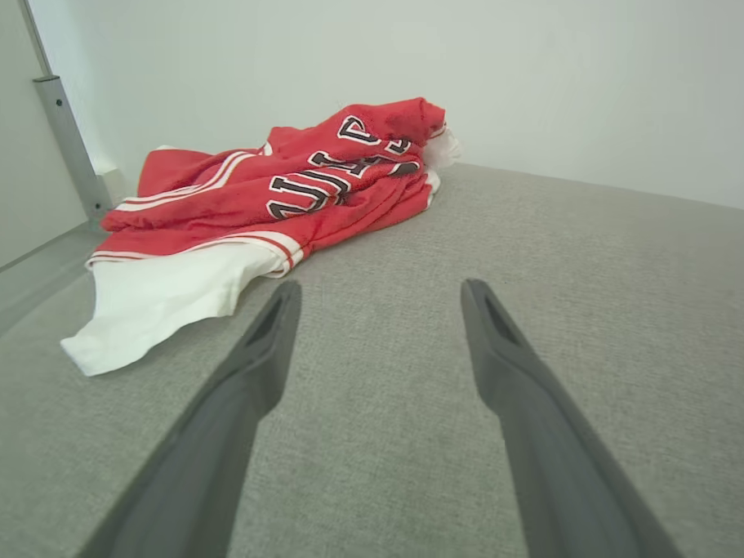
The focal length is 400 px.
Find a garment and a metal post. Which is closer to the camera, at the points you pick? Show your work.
Garment: pixel (268, 198), depth ≈ 29.8 cm
Metal post: pixel (67, 146), depth ≈ 79.0 cm
Comparison: 29.8 < 79.0
Answer: garment
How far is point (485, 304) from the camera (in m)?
0.10
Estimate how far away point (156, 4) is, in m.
0.72
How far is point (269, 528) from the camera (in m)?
0.17
